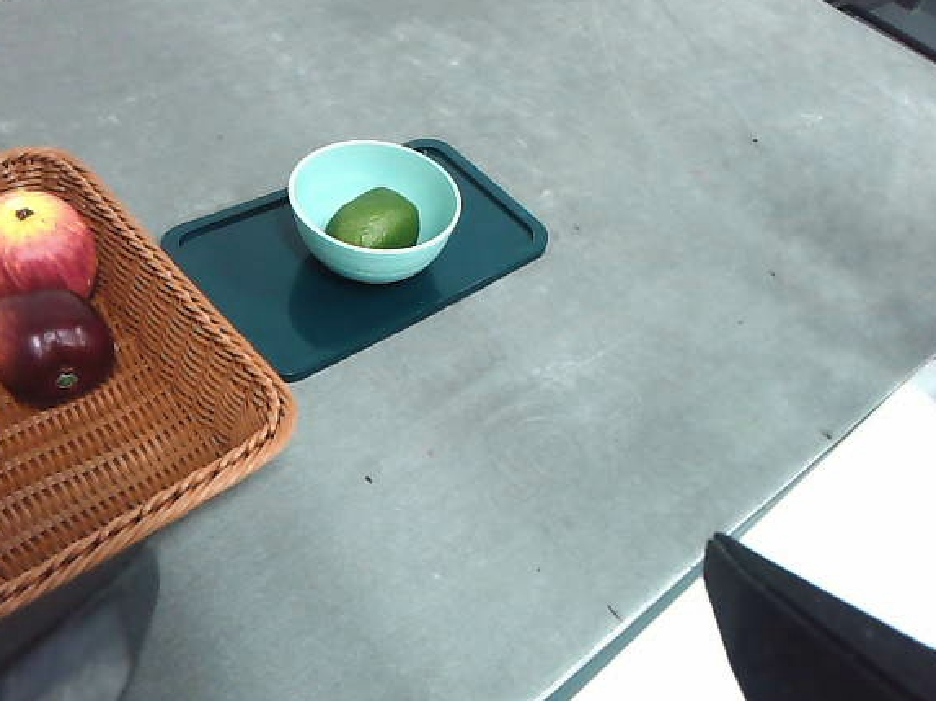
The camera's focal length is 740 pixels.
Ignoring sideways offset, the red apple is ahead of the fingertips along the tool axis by 0.321 m.
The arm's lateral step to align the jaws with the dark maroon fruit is 0.208 m left.
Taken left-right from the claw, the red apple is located 0.230 m left.
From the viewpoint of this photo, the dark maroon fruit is 0.400 m away.
